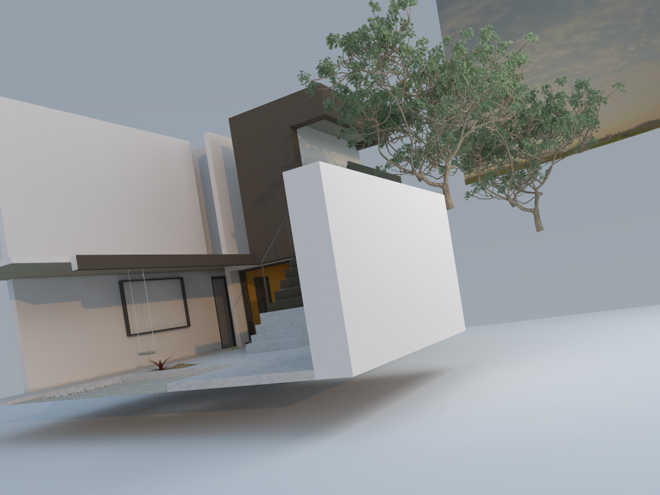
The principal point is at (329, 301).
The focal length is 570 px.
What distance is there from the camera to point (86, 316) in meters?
12.1

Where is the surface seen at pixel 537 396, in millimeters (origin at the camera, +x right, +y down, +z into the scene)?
(2437, 1119, 6672)

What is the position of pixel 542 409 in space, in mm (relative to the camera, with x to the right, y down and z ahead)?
(2247, 1146, 6020)

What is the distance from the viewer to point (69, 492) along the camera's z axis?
572cm

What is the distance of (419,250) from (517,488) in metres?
4.93

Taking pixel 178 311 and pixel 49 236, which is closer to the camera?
pixel 49 236

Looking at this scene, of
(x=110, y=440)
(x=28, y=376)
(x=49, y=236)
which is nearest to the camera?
(x=110, y=440)

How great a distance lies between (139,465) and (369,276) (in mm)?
3407

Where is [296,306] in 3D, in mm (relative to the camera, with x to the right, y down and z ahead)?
(-668, 104, 11457)

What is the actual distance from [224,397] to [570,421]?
7064 millimetres

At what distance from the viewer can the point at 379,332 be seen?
22.5ft

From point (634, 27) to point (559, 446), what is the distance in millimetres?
19509

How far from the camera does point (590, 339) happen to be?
427 inches

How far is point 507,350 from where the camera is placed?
11.2m

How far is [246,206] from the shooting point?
47.0 ft

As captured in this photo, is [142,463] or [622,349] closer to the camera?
[142,463]

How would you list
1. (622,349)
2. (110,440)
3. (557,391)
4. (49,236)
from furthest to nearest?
(49,236) > (622,349) > (110,440) > (557,391)

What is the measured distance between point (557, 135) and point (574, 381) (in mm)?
11040

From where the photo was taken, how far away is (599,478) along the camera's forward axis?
3862mm

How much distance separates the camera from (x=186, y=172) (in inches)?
608

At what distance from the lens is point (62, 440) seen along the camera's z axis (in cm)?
891

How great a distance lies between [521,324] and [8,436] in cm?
1306

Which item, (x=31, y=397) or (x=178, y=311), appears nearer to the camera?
(x=31, y=397)
